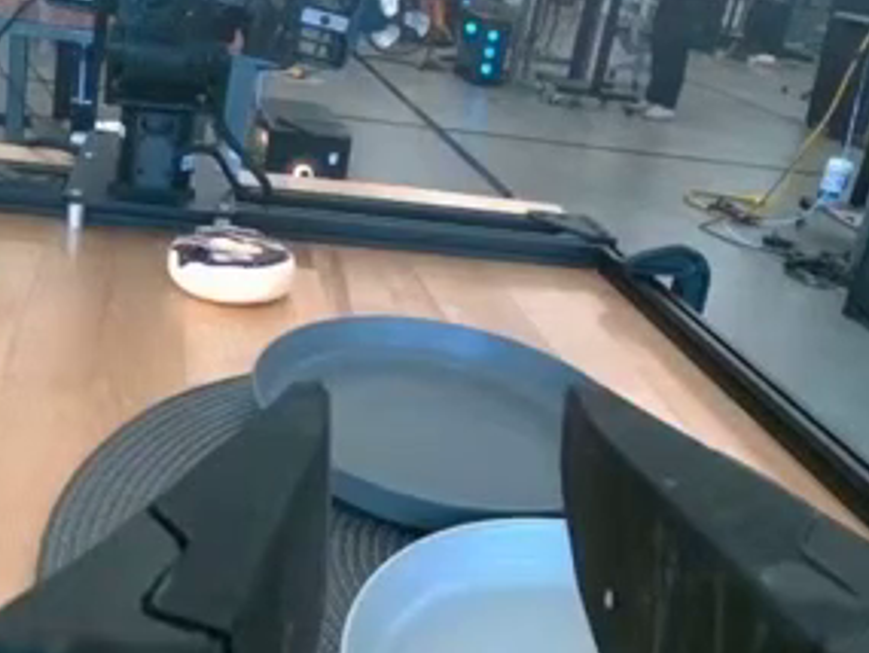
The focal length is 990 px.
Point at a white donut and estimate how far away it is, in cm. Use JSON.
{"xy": [230, 266], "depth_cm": 63.6}
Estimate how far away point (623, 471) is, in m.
0.084
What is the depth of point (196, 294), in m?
0.628
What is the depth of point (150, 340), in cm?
56.2
